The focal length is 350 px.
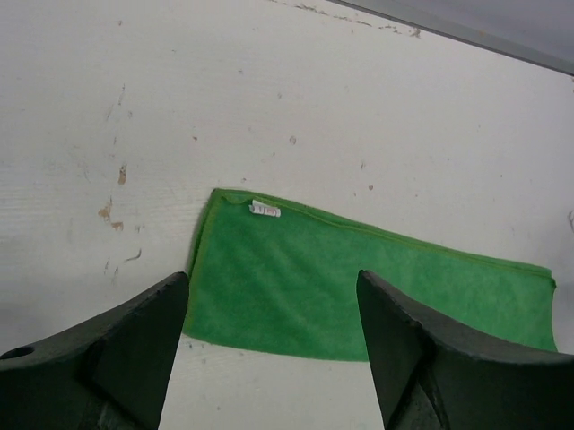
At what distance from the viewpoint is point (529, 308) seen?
1.717 feet

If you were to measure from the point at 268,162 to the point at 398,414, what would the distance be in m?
0.274

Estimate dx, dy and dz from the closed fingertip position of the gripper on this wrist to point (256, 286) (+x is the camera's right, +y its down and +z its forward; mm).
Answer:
(-26, 40, 179)

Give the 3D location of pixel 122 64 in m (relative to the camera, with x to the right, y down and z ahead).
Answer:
(-0.141, -0.127, 0.286)

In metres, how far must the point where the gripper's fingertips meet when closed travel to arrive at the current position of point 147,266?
0.180

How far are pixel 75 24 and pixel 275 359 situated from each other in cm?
33.4

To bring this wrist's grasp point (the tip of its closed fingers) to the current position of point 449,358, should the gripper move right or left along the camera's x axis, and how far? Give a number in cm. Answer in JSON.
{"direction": "right", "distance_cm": 3.8}

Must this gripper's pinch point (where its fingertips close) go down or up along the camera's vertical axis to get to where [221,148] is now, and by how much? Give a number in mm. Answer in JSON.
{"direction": "up", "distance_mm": 88}

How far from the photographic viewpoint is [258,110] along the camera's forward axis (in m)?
0.340

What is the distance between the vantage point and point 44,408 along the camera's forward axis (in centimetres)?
5.9

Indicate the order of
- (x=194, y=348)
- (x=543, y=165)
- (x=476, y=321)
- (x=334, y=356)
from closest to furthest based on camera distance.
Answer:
(x=194, y=348)
(x=334, y=356)
(x=476, y=321)
(x=543, y=165)

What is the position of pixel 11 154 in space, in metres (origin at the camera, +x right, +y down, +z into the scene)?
(-0.204, -0.046, 0.250)

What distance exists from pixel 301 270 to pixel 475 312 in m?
0.275

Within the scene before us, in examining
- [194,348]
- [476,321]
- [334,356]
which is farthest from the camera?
[476,321]

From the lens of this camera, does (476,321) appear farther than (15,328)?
Yes

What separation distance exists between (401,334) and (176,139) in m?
0.267

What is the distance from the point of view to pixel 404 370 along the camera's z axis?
0.300ft

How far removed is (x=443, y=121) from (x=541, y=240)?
27.2 centimetres

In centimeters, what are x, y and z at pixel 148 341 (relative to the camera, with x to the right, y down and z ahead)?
(-4.3, 3.7, 10.3)

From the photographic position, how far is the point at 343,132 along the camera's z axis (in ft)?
1.264

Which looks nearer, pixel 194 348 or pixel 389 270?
pixel 194 348

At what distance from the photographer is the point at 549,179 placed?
570 millimetres

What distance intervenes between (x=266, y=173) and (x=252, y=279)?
0.335ft

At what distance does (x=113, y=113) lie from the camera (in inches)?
11.07

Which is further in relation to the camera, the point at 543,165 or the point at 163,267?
the point at 543,165

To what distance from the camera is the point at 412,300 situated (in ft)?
0.354

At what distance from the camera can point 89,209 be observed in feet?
0.888
